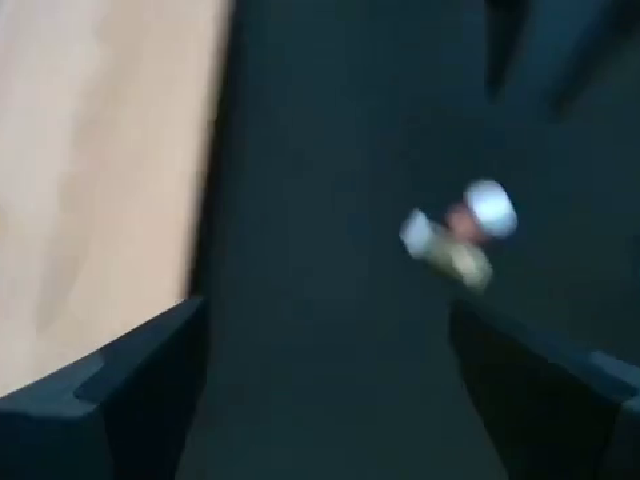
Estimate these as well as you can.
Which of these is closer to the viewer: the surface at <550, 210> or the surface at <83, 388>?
the surface at <83, 388>
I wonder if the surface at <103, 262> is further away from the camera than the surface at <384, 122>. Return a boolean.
false
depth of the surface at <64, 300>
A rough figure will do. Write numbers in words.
eleven inches
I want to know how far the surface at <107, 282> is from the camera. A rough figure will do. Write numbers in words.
twelve inches
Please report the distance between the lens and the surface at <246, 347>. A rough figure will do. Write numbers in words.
thirteen inches
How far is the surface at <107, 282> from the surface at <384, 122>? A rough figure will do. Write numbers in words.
ten inches
